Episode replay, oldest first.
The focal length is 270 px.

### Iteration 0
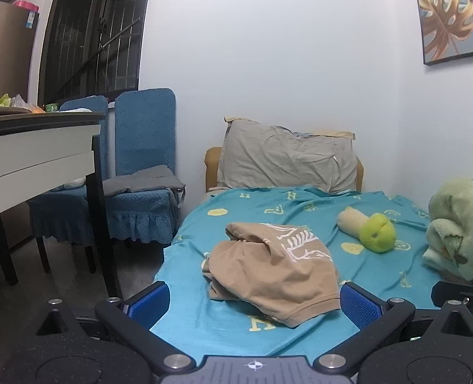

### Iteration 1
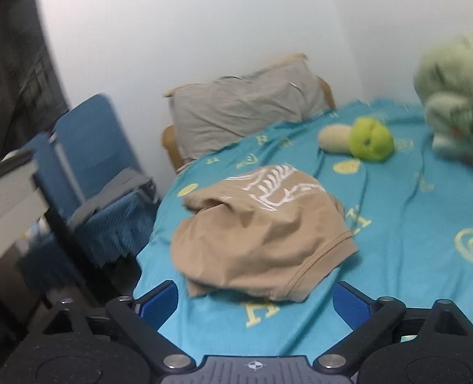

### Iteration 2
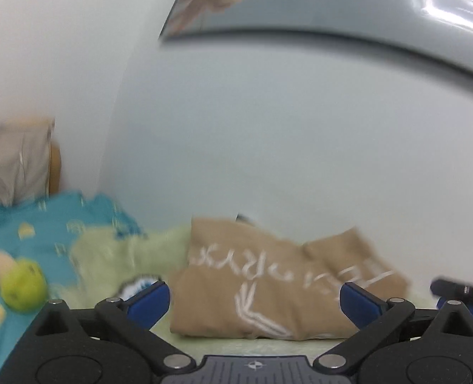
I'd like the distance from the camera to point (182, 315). Roughly 21 cm from the viewpoint.
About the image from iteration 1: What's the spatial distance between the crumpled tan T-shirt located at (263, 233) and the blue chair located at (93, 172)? I'd say 125 cm.
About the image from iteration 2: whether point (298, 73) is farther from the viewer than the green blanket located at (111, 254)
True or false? True.
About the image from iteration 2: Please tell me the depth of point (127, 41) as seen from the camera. I'd estimate 106 cm.
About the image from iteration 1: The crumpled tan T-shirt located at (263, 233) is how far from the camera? Maybe 30 cm.
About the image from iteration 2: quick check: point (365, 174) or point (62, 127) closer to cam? Point (365, 174) is in front.
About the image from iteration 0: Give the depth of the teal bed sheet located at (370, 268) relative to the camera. The teal bed sheet located at (370, 268) sits about 55 cm away.
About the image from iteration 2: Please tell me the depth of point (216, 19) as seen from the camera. Its depth is about 70 cm.
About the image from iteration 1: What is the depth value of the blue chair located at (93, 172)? 125 cm, roughly.
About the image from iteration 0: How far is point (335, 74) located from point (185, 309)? ~140 cm
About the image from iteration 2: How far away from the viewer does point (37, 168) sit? Maybe 82 cm.
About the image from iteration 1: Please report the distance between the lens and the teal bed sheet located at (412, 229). Roughly 30 cm.
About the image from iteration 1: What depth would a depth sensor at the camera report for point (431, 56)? I'd estimate 37 cm.
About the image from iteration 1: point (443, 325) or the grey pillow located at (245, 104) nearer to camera Going with point (443, 325).
